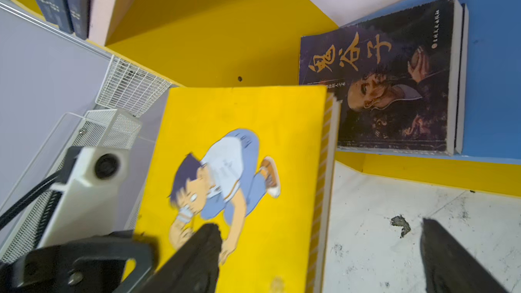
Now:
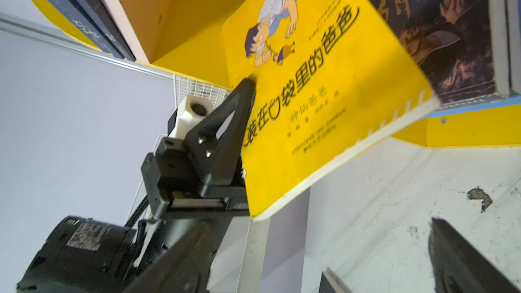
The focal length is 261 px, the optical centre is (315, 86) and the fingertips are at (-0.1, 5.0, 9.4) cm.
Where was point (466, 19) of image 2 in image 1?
[429, 82]
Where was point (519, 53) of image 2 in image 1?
[462, 119]
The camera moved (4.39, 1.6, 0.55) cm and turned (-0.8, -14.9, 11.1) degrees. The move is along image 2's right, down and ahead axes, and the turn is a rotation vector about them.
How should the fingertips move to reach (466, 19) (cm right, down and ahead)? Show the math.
Same point in image 1: (429, 82)
Lens distortion: small
Corrected for the turn = (429, 82) rotated by (0.8, 14.9, -11.1) degrees = (518, 44)
Parallax in x = 518 - 466 = 52 px
Pixels from centre = 518 - 315 = 203 px
Depth = (focal length × move right - pixels from centre × move ahead) / parallax = (261 × 4.39 - 203 × 0.55) / 52 = (1145.79 - 111.65) / 52 = 1034.14 / 52 = 19.9 cm
Right of the camera ≈ 11.5 cm
Down from the camera ≈ -4.9 cm
Offset = (right, down, depth) - fingertips = (11.5, -4.9, 19.9) - (-0.1, 5.0, 9.4) = (11.6, -9.9, 10.5) cm
Would closing now pinch that exact spot? no
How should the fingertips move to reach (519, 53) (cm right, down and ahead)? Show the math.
Same point in image 1: (462, 119)
Lens distortion: small
Corrected for the turn = (462, 119) rotated by (0.8, 14.9, -11.1) degrees = (573, 79)
Parallax in x = 573 - 519 = 54 px
Pixels from centre = 573 - 315 = 258 px
Depth = (focal length × move right - pixels from centre × move ahead) / parallax = (261 × 4.39 - 258 × 0.55) / 54 = (1145.79 - 141.9) / 54 = 1003.89 / 54 = 18.6 cm
Right of the camera ≈ 14.6 cm
Down from the camera ≈ -2.2 cm
Offset = (right, down, depth) - fingertips = (14.6, -2.2, 18.6) - (-0.1, 5.0, 9.4) = (14.7, -7.2, 9.2) cm
Would closing now pinch that exact spot? no
